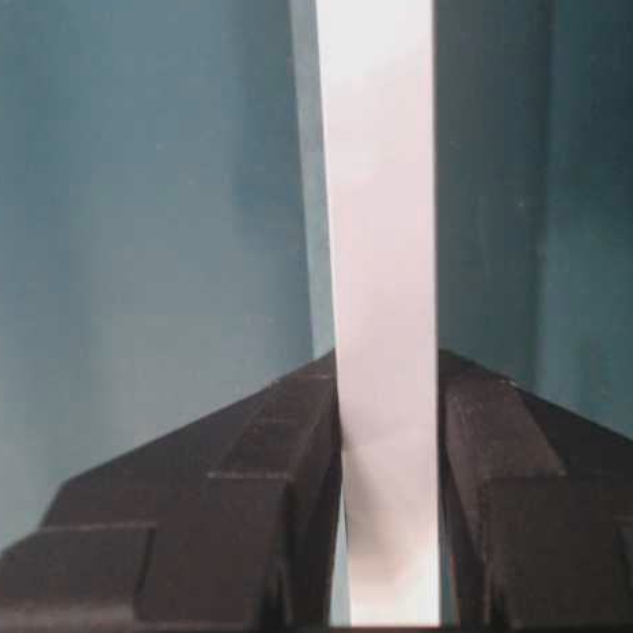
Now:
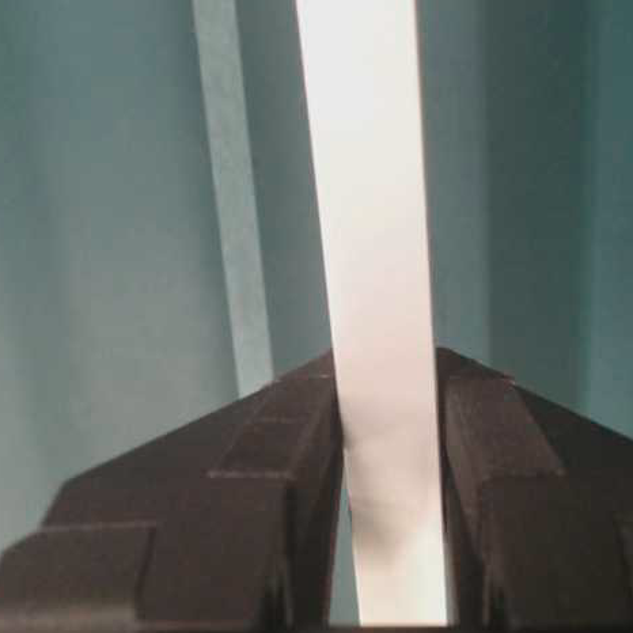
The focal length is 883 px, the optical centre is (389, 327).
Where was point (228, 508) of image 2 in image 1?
on the gripper
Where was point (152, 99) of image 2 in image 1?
[233, 189]
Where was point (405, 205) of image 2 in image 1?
moved
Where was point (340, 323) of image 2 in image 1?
moved
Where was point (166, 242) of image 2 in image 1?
[242, 370]
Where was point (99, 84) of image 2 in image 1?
[165, 170]
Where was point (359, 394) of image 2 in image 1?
moved
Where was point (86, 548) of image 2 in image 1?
on the gripper
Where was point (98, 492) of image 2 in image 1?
on the gripper
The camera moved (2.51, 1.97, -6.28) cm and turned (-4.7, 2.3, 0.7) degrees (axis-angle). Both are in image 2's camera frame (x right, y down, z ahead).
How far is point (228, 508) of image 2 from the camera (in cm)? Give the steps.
In image 1: it moves with the camera, so can't triangulate
Depth by eye ≈ 8.1 cm
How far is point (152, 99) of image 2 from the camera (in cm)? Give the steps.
In image 1: (233, 189)
Lens distortion: small
Without the rotation = (233, 189) rotated by (4.7, -2.3, -0.7) degrees = (191, 114)
Shift in x = 191 - 152 = 39 px
Pixels from centre = 191 - 389 = -198 px
Depth = (focal length · move right - pixels from centre · move ahead) / shift = (883 · 2.51 - (-198) · (-6.28)) / 39 = (2216.33 - 1243.44) / 39 = 972.89 / 39 = 24.9 cm
